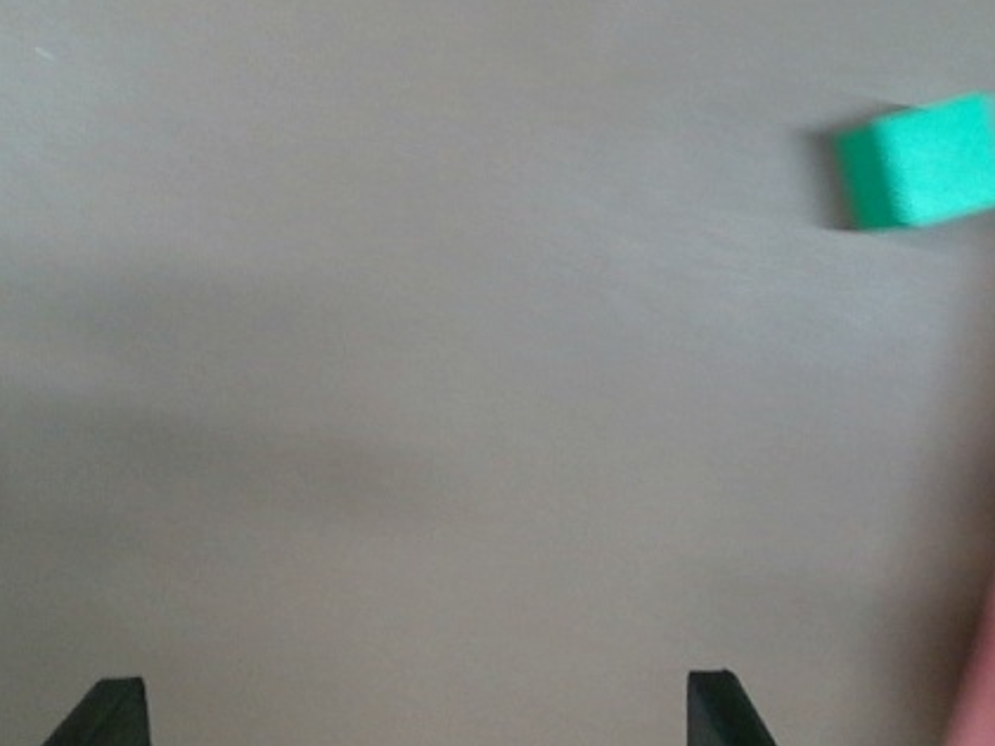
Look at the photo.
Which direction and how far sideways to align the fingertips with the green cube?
Right: 20.9 centimetres
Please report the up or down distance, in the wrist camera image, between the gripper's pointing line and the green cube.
Up: 11.5 centimetres
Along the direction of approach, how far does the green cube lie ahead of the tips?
About 24.1 centimetres
